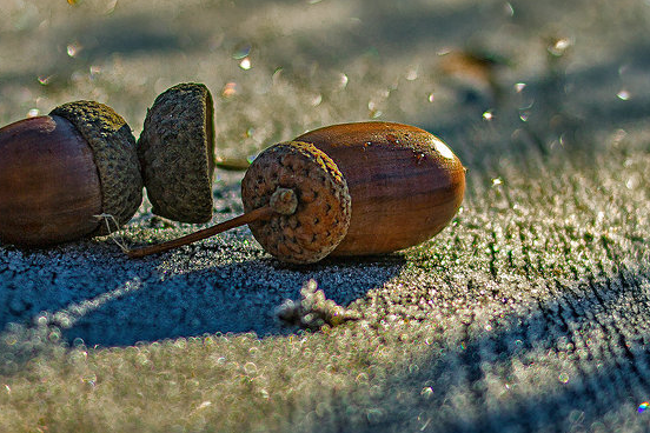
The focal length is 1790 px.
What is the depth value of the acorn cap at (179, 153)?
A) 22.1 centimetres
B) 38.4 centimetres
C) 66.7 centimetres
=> A
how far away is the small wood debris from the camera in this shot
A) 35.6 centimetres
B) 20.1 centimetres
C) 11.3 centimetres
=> B
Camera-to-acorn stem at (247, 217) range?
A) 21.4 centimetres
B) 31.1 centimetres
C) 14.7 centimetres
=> A
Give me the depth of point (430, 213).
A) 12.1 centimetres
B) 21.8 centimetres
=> B
